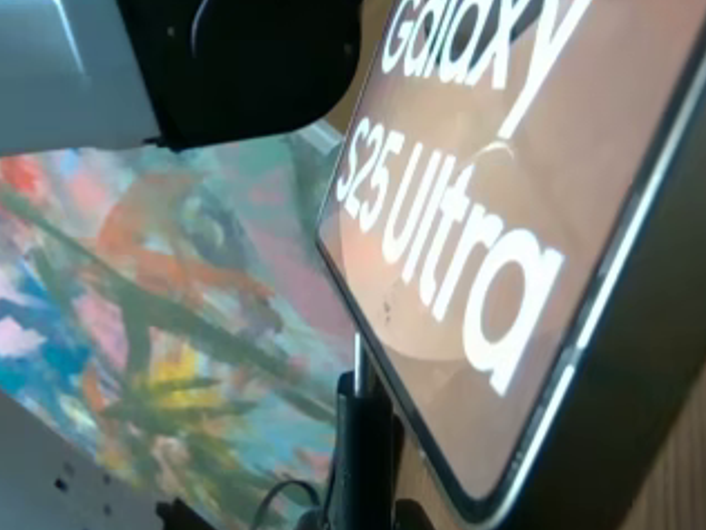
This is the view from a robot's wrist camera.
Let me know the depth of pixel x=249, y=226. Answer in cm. 99.1 cm
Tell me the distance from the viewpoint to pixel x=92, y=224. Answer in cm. 105.4 cm
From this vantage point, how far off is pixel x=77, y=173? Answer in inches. 39.0 in
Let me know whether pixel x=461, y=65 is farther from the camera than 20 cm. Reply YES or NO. NO
